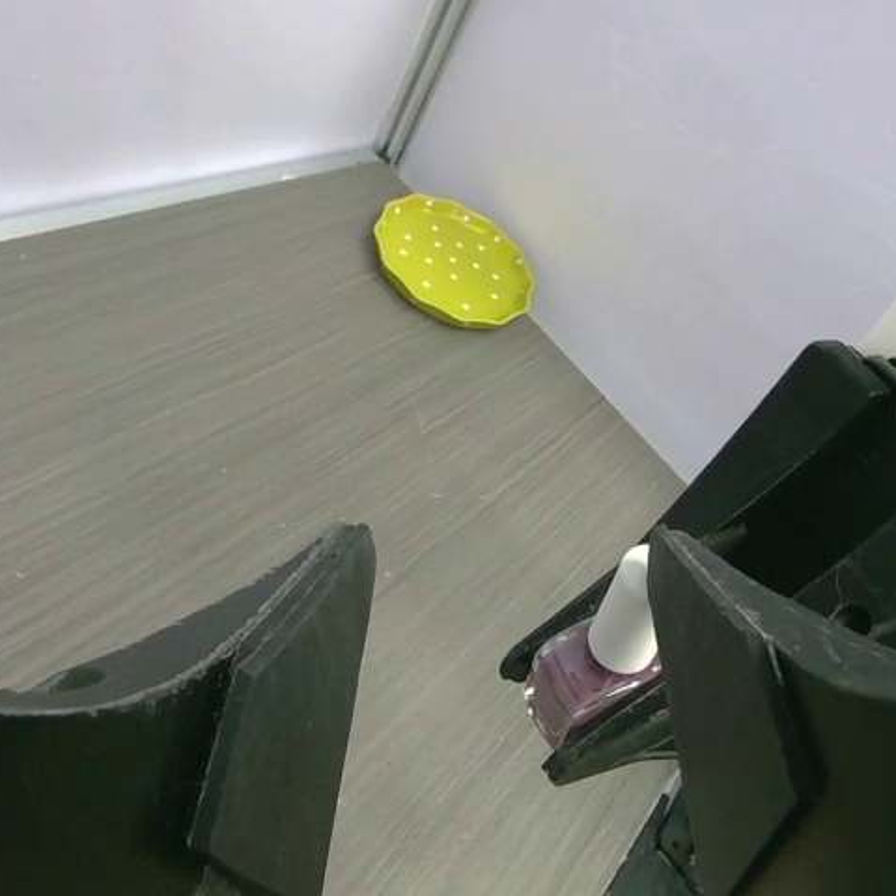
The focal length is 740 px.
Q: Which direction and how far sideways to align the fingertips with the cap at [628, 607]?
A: Right: 2.5 cm.
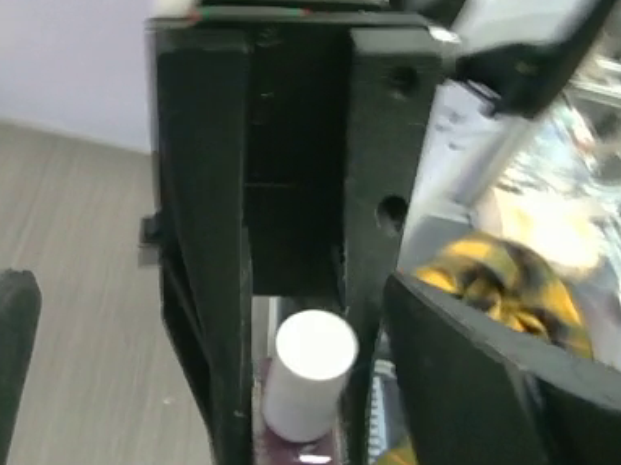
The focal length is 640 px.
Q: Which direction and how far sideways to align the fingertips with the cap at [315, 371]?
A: Right: 2.1 cm.
